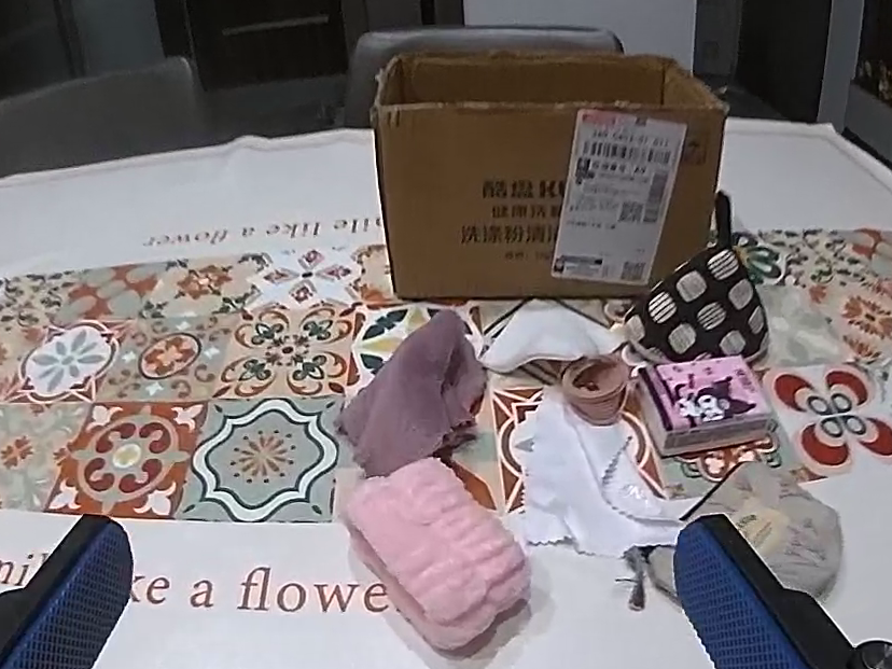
[request] Which one would be bigger if you held them side by side, the cardboard box near x=473, y=136 or the fluffy pink cloth near x=443, y=554?
[reply] the cardboard box
[request] Keeping the fluffy pink cloth near x=443, y=554 where it is, which way must the pink tissue pack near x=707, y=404 be moved to reach it, right or left?
[reply] left
[request] To put the pink tissue pack where the cardboard box near x=473, y=136 is, should it go right or left in the photo?
[reply] left
[request] i need to know: does the fluffy pink cloth near x=443, y=554 go farther from the camera or closer to the camera when it's moved to the cardboard box near x=473, y=136?
[reply] farther
[request] What 3D move in camera directions (left/right, up/down, forward/back) takes the pink tissue pack near x=707, y=404 to the position of the fluffy purple cloth near x=431, y=384? (Unit: centimetres)
[reply] left by 15cm; up by 1cm; forward by 3cm
[request] As seen in the frame, should the cardboard box near x=473, y=136 be carried up or down to reach the fluffy pink cloth near x=443, y=554?
[reply] down
